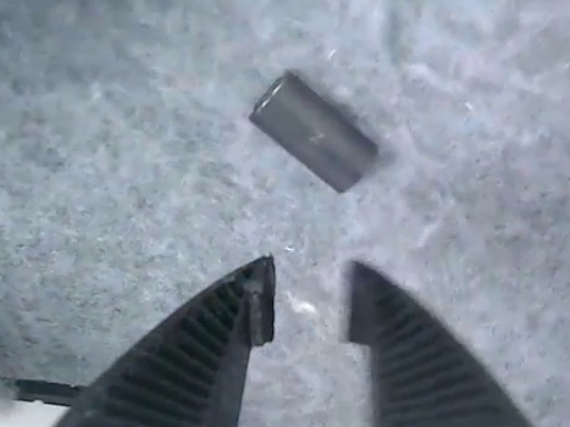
What's the depth of the short black sleeve in this frame? Roughly is fine. Answer: Around 7 in.
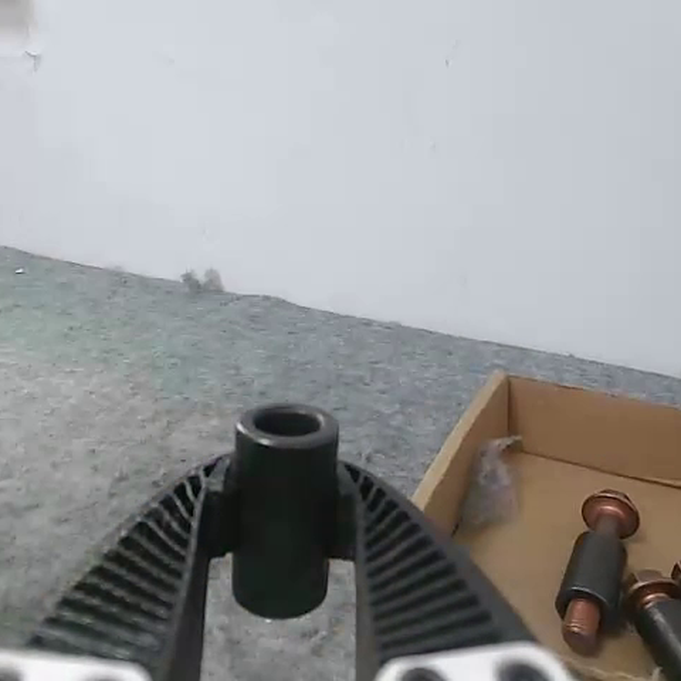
What's the depth of the upright black cylindrical sleeve in this frame? Roughly is fine. Answer: Around 5 in.
